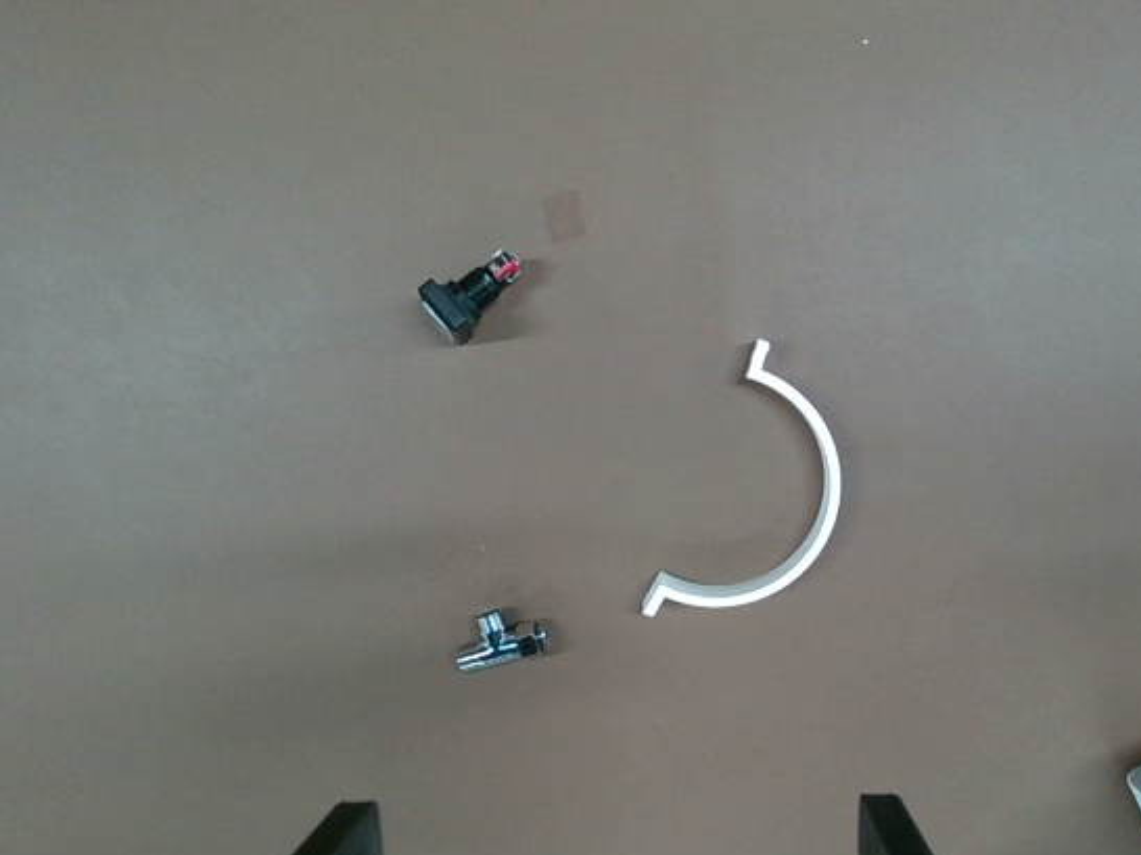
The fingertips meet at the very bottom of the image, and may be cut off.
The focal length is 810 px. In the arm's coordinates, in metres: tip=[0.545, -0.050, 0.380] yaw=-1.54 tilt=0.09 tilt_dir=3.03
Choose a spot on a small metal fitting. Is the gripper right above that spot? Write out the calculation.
Small metal fitting: at (504, 642)
Spot straight below the gripper: (667, 502)
Offset right in the picture ≈ -0.112 m
Offset up in the picture ≈ -0.091 m
Picture right, in the arm's axes = (cos(yaw), sin(yaw)) = (cos(-1.54), sin(-1.54)) = (0.031, -1.000)
Picture up, in the arm's axes = (-sin(yaw), cos(yaw)) = (1.000, 0.031)
Move = offset right * picture right + offset up * picture up = -0.112 * (0.031, -1.000) + (-0.091) * (1.000, 0.031) = (-0.094, 0.109) m
Goal = tip + move = (0.545, -0.050) + (-0.094, 0.109) = (0.451, 0.059) m
Length of the move = sqrt((-0.094)^2 + 0.109^2) = 0.144 m
Lined up (within 0.02 m)? 0.144 >= 0.02, so no
